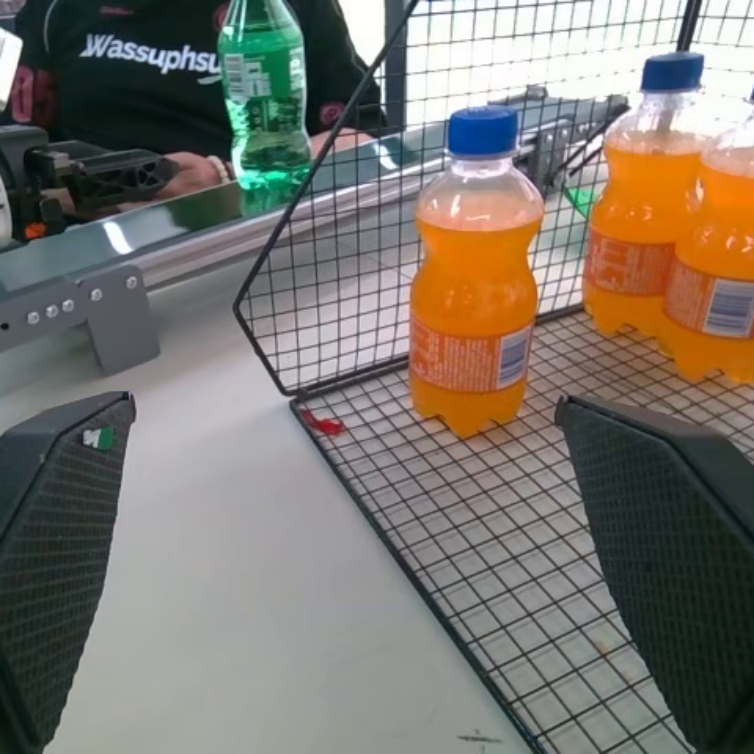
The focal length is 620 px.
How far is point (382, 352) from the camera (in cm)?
40.7
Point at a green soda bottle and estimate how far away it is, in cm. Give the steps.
Pixel: (259, 47)
Opposite edges: (226, 103), (304, 96)
Apparent span = √((304 − 226)² + (103 − 96)²) = 78 px
Physical span ≈ 6.1 cm
Distance = focal length × physical span ÷ apparent span = 620 × 6.1 ÷ 78 = 48.5 cm
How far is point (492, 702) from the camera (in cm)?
21.8
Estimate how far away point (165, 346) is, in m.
0.447
